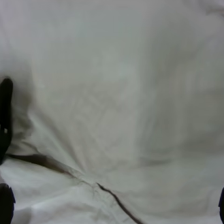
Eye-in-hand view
### Test item: indicate whether the cloth located at x=159, y=96 is located left or right of the gripper.
Right

### Tell me how much farther the gripper must advance to line up with the cloth located at x=159, y=96.
5.7 inches

